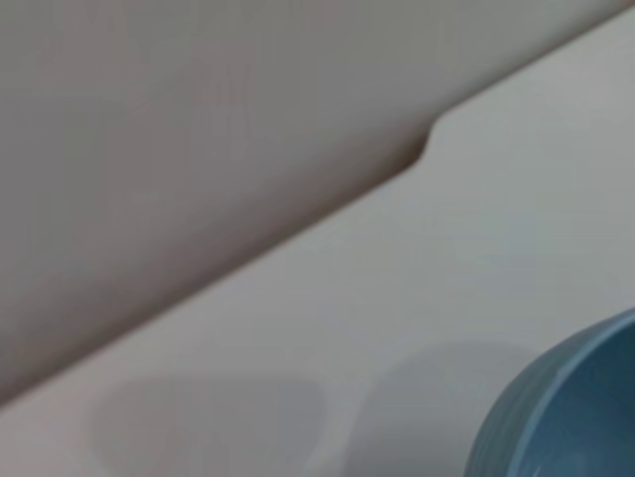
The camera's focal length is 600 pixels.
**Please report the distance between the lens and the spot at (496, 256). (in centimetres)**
34.6 cm.

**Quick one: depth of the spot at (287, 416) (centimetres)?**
28.2 cm.

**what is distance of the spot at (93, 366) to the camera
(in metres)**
The depth is 0.294 m.

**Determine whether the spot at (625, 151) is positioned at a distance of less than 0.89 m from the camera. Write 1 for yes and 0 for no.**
1

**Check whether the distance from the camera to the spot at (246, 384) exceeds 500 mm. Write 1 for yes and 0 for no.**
0

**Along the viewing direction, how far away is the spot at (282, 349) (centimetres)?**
It's about 30.3 cm away.

